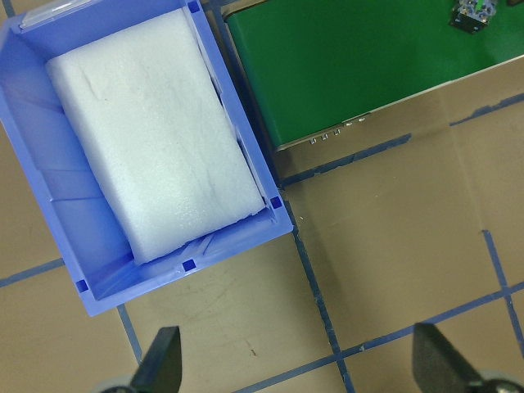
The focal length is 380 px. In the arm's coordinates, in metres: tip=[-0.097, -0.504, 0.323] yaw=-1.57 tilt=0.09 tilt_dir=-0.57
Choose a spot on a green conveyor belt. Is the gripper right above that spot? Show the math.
Green conveyor belt: pixel (326, 61)
Where the gripper would land: (262, 235)
Gap right in the picture ≈ 0.067 m
Gap up in the picture ≈ 0.195 m
Picture right, in the arm's axes = (cos(yaw), sin(yaw)) = (cos(-1.57), sin(-1.57)) = (0.001, -1.000)
Picture up, in the arm's axes = (-sin(yaw), cos(yaw)) = (1.000, 0.001)
Move = gap right × picture right + gap up × picture up = 0.067 × (0.001, -1.000) + 0.195 × (1.000, 0.001) = (0.195, -0.067) m
Target = tip + move = (-0.097, -0.504) + (0.195, -0.067) = (0.098, -0.571) m
Distance to move = √(0.195² + (-0.067)²) = 0.206 m
Lined up (within 0.02 m)? 0.206 ≥ 0.02, so no
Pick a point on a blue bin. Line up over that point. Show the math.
Blue bin: pixel (90, 237)
Where the gripper would land: (262, 235)
Gap right in the picture ≈ -0.174 m
Gap up in the picture ≈ 0.012 m
Picture right, in the arm's axes = (cos(yaw), sin(yaw)) = (cos(-1.57), sin(-1.57)) = (0.001, -1.000)
Picture up, in the arm's axes = (-sin(yaw), cos(yaw)) = (1.000, 0.001)
Move = gap right × picture right + gap up × picture up = -0.174 × (0.001, -1.000) + 0.012 × (1.000, 0.001) = (0.012, 0.174) m
Target = tip + move = (-0.097, -0.504) + (0.012, 0.174) = (-0.085, -0.330) m
Distance to move = √(0.012² + 0.174²) = 0.174 m
Lined up before moving (within 0.02 m)? 0.174 ≥ 0.02, so no
